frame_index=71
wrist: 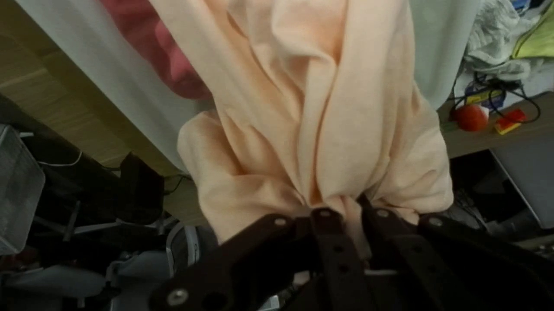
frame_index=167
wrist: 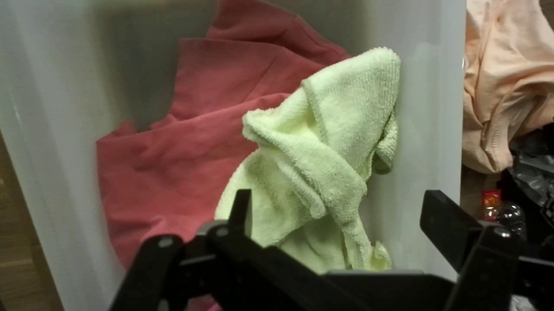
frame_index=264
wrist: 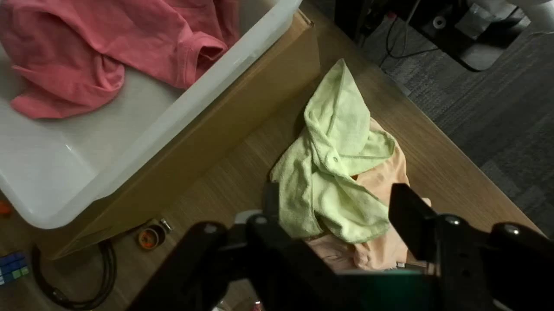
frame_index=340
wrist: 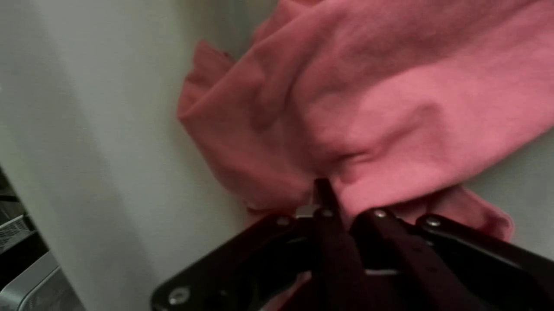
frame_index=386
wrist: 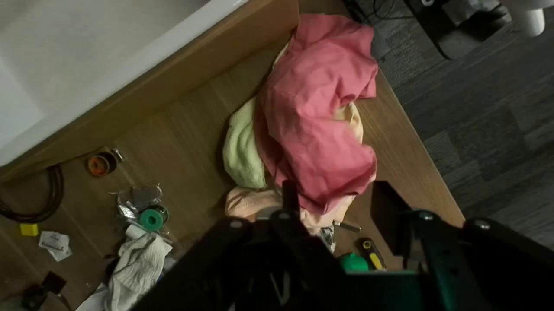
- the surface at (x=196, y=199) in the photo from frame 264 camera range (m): 0.659
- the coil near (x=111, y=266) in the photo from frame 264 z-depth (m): 0.685
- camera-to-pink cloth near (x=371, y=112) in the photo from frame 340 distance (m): 0.137
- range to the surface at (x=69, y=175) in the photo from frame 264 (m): 0.379
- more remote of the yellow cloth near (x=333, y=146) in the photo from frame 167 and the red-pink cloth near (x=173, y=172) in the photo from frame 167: red-pink cloth
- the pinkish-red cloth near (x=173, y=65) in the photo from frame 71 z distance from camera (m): 0.240
